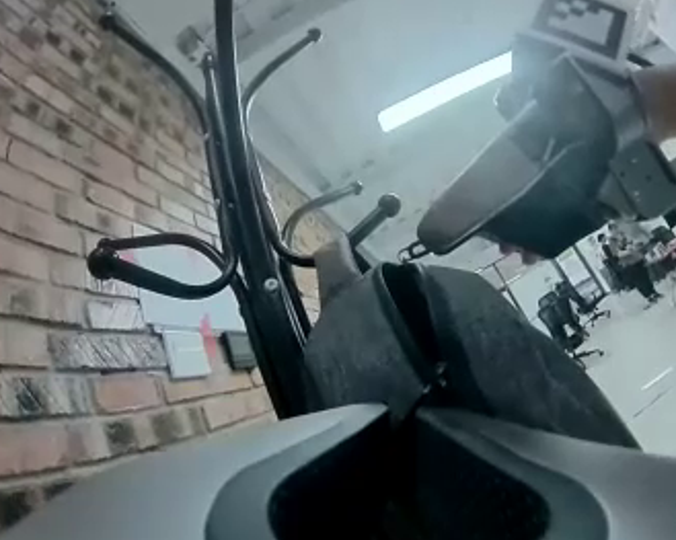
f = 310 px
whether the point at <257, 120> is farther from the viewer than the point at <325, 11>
yes

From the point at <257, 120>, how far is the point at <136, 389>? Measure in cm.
The distance is about 158.2 centimetres.

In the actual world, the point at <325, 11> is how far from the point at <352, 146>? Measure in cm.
They're about 107.2 centimetres apart.

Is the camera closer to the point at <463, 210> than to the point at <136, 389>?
yes

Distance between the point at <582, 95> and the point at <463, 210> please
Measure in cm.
That's roughly 8.9 centimetres.

